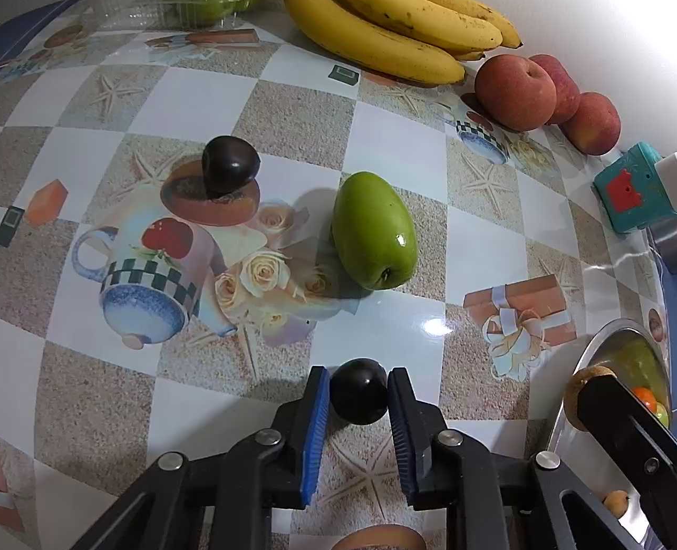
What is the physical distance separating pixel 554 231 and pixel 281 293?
209 mm

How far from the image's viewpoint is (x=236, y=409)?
0.124 m

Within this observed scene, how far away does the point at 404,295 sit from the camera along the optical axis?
6.31 inches

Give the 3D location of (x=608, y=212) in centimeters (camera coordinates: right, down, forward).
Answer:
(29.1, -7.3, 25.6)

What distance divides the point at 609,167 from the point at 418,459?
1.189 feet

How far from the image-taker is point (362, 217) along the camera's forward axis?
0.133 m

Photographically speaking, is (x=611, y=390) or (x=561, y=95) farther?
(x=561, y=95)

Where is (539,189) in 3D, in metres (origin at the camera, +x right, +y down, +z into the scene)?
(0.163, -0.073, 0.222)

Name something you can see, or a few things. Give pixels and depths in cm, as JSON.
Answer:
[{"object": "green mango", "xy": [374, 231], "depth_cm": 13.0}, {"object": "small dark plum", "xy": [358, 392], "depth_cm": 11.8}]

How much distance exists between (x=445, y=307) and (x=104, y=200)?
19.2 centimetres

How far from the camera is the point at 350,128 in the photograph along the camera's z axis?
185 millimetres

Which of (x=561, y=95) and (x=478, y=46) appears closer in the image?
(x=478, y=46)

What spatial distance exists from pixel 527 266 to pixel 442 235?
0.069 metres

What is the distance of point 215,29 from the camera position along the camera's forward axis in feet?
0.651

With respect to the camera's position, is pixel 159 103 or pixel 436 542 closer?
pixel 436 542

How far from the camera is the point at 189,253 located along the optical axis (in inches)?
5.50

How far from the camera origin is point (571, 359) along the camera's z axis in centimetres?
17.8

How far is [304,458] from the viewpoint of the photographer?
0.073 metres
